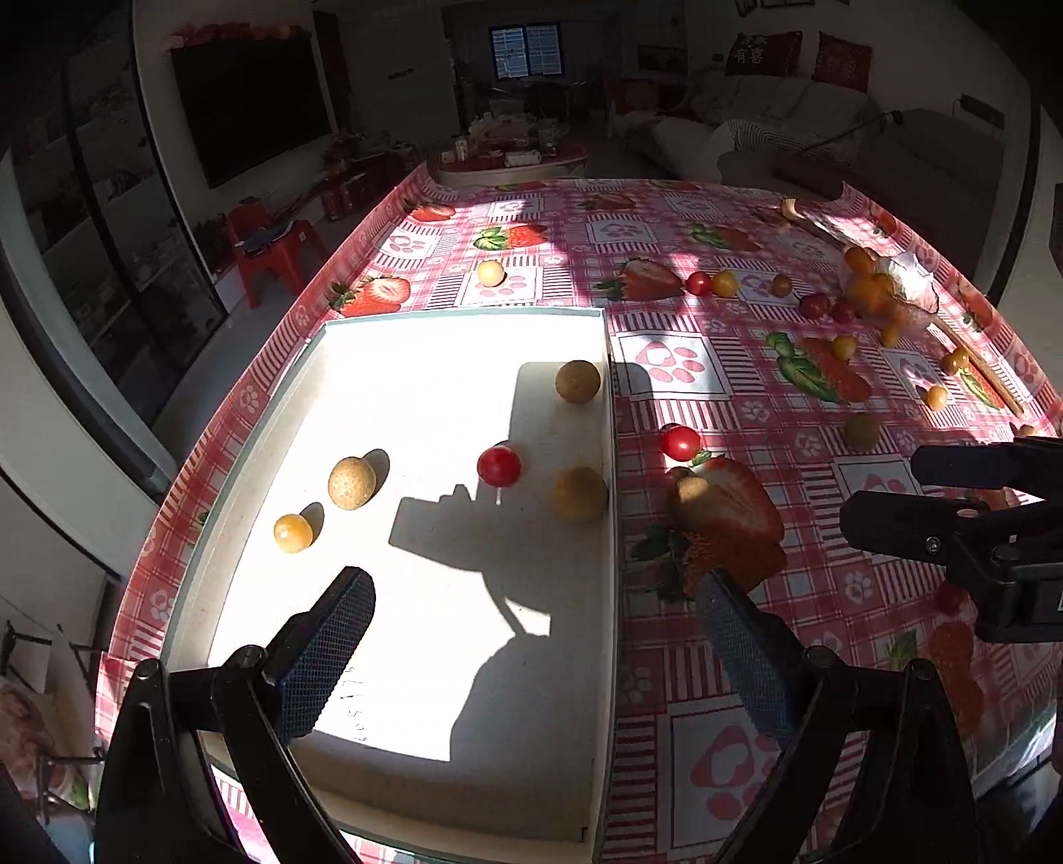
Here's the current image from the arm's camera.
Operator: If you measured straight from the yellow round fruit at (492, 274) to the red tomato at (496, 466) with a ruler, what would you get?
Robot: 8.5 inches
Operator: Exceeds 2 inches in width: the red tomato at (496, 466)? Answer yes or no.
Robot: no
Operator: checking depth order, the brown fruit at (577, 379) or the white tray at (463, 736) nearer the camera?
Robot: the white tray
Operator: Depth reading at the yellow round fruit at (492, 274)?
Robot: 13.3 inches
